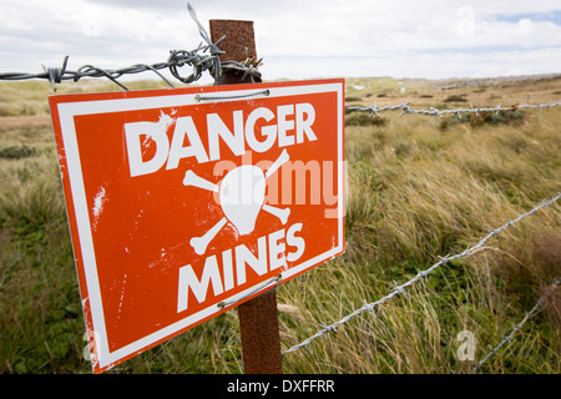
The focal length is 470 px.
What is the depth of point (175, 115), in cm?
53.8
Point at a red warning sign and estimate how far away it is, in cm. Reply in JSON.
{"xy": [196, 200], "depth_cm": 57.0}
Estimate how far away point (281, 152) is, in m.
0.661
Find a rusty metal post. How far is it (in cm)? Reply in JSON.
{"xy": [267, 302], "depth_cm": 68.9}
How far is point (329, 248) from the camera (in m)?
0.773
